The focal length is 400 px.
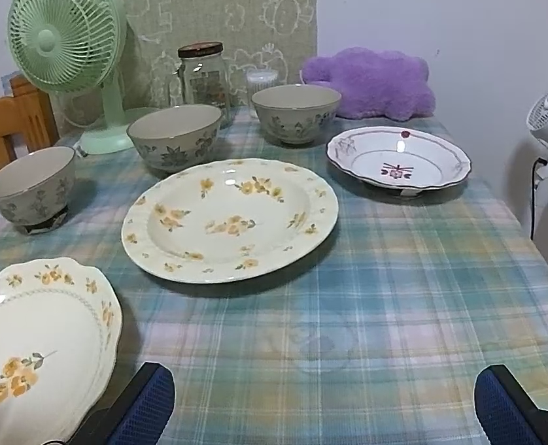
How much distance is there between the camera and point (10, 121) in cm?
72.0

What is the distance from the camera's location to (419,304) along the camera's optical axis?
30.0cm

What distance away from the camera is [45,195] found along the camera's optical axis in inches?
15.40

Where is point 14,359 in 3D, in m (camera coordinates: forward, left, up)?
(0.266, 0.216, -0.104)

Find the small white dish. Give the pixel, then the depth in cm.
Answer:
[399,160], 50.0 cm

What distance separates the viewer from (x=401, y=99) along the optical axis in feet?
2.037

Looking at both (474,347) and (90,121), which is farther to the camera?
(90,121)

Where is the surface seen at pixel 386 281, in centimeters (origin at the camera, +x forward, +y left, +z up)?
(32.3, -9.3, -4.9)

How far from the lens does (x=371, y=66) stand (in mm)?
614

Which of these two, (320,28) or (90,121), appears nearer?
(320,28)

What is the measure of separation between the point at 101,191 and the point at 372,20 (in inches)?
20.69

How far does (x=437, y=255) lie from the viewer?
0.345 m

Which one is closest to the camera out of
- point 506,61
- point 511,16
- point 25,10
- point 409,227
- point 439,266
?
point 439,266

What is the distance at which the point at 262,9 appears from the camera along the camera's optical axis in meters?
0.643

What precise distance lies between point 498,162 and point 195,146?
654 mm

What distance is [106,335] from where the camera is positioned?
0.263m

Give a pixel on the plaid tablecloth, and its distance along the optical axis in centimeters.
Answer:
(359, 320), 29.1 centimeters

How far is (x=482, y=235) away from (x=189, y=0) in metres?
0.613

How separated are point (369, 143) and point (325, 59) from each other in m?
0.225
